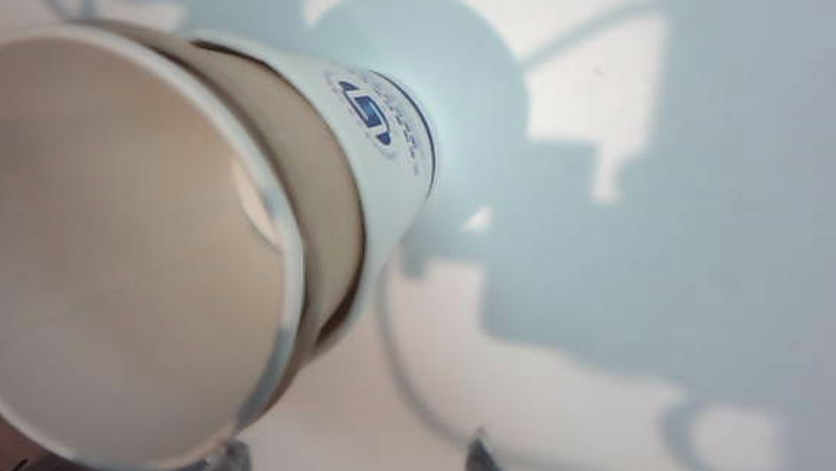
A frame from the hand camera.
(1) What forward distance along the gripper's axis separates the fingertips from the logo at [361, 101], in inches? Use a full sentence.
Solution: Along the gripper's pointing direction, the logo at [361, 101] lies ahead of the fingertips by 2.7 inches.
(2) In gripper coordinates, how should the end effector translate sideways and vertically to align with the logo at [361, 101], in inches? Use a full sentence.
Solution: To center the logo at [361, 101] on the tool axis, the gripper moves 0.2 inches left and 0.9 inches up.
